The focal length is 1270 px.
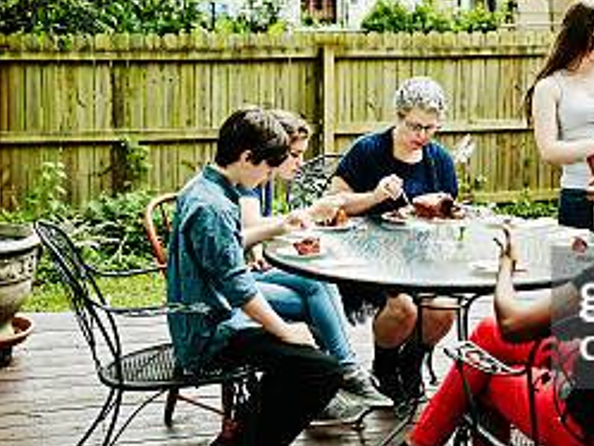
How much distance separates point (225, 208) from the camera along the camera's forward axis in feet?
13.4

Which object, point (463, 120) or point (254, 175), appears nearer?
point (254, 175)

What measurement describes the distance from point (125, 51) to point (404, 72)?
2.17 m

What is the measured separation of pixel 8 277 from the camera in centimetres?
561

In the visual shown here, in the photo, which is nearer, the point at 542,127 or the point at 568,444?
the point at 568,444

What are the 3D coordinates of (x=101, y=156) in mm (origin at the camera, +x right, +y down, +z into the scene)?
(-1414, -491, 9394)

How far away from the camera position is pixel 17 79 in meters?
9.17

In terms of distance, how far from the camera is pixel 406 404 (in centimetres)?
497

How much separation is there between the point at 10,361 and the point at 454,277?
8.41 ft

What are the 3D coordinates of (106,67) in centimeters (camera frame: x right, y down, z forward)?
(-137, -112, 929)

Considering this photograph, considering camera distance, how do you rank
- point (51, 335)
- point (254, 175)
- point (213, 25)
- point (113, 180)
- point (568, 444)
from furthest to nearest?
point (213, 25) > point (113, 180) > point (51, 335) > point (254, 175) > point (568, 444)

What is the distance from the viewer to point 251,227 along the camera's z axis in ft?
15.2

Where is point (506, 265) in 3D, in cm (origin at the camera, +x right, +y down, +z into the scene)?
(56, 12, 339)

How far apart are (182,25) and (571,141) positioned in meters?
6.17

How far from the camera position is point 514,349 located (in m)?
3.80

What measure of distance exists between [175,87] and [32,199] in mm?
1305

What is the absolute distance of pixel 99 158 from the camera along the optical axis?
9397 millimetres

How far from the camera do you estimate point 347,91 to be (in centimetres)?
980

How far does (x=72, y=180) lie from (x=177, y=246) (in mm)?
5358

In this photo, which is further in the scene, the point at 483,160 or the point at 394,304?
the point at 483,160

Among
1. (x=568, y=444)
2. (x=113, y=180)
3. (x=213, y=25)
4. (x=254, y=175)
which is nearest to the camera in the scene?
(x=568, y=444)

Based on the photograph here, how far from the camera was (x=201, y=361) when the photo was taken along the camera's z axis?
4204mm

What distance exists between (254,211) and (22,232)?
158 centimetres
